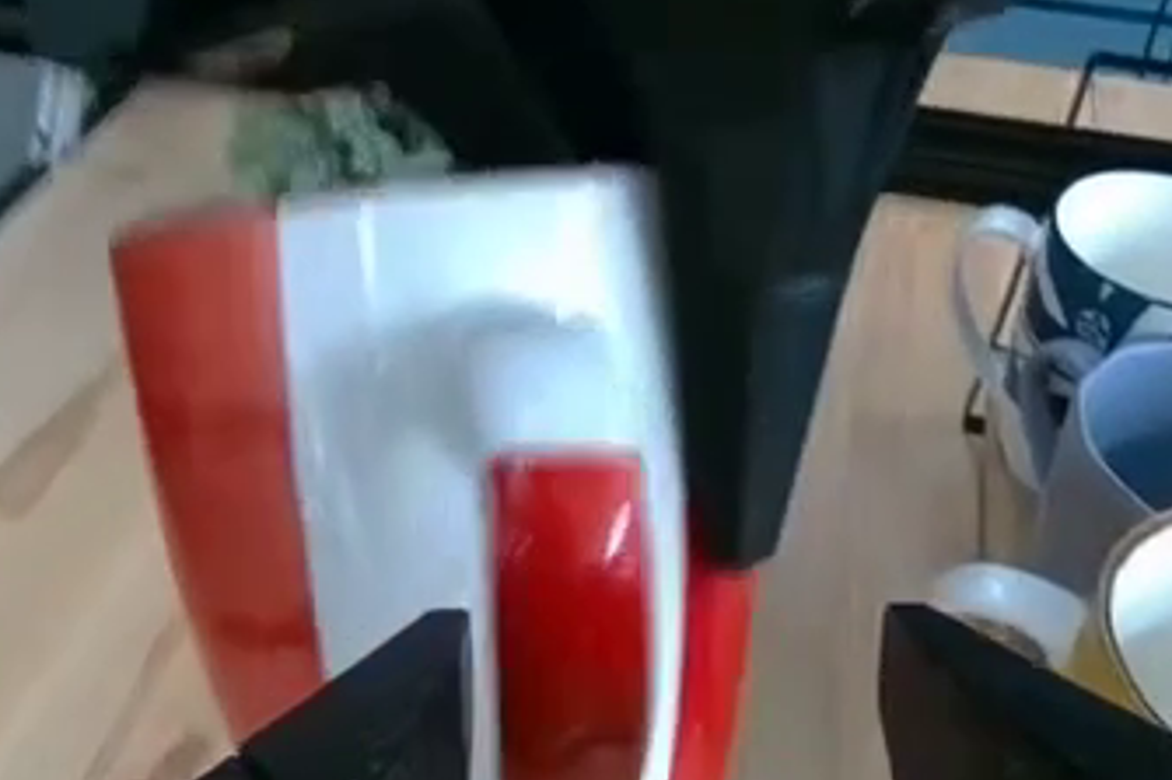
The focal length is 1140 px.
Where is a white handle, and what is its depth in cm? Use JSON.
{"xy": [988, 592], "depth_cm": 28.2}
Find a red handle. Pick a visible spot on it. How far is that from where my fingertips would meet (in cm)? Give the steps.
Where the fingertips would meet: at (688, 652), depth ≈ 10.9 cm
Red handle: at (568, 494), depth ≈ 10.2 cm
Ahead = object depth - fingertip depth = 10.2 - 10.9 = -0.7 cm
Right of the fingertips ≈ -1.1 cm
Down from the fingertips ≈ -1.5 cm
Distance = √(ahead² + right² + down²) = √((-0.7)² + (-1.1)² + (-1.5)²) = 2.0 cm
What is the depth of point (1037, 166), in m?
0.67
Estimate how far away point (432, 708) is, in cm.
8.3
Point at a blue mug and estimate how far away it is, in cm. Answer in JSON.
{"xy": [1166, 264], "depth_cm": 37.2}
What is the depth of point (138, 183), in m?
0.66
